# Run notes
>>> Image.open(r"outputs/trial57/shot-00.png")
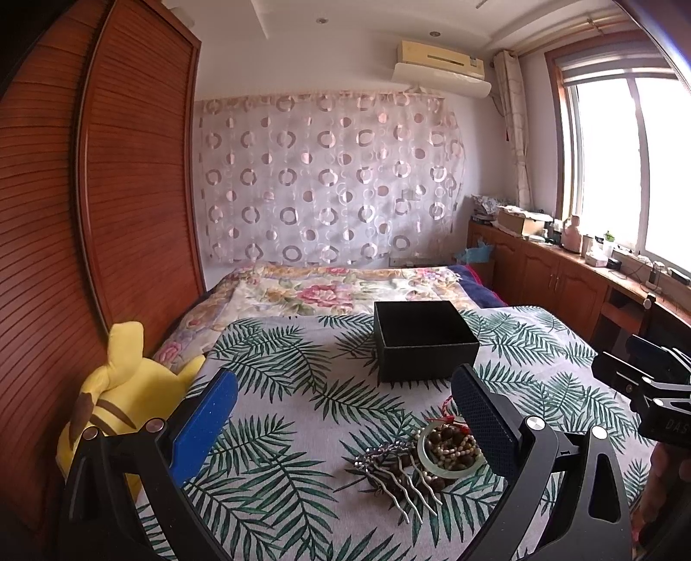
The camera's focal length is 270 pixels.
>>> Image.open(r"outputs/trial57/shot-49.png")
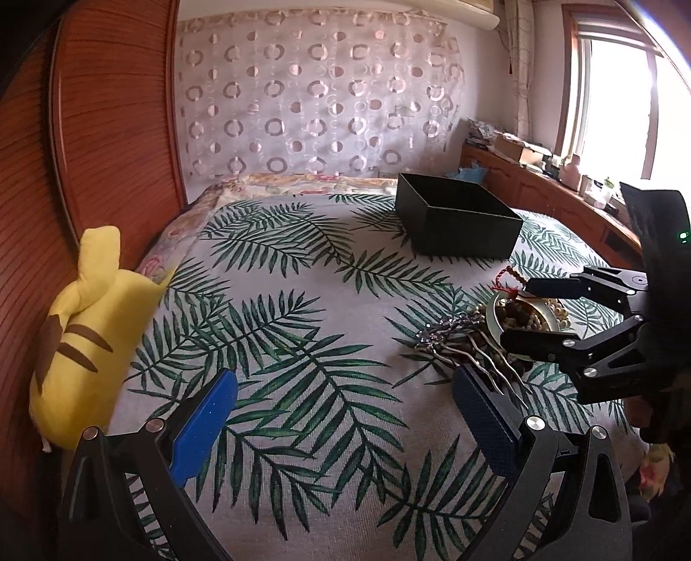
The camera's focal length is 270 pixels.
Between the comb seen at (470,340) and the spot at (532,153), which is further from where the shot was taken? The spot at (532,153).
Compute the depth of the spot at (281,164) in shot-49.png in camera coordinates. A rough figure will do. 1.9 m.
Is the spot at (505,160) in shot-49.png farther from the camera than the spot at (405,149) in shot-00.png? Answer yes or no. No.
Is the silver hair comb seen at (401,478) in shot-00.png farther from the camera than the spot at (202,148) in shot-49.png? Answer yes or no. No.
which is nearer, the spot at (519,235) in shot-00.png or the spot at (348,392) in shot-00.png The spot at (348,392) in shot-00.png.
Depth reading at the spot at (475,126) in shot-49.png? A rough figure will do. 1.7 m.
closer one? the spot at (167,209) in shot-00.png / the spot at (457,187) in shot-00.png The spot at (167,209) in shot-00.png.
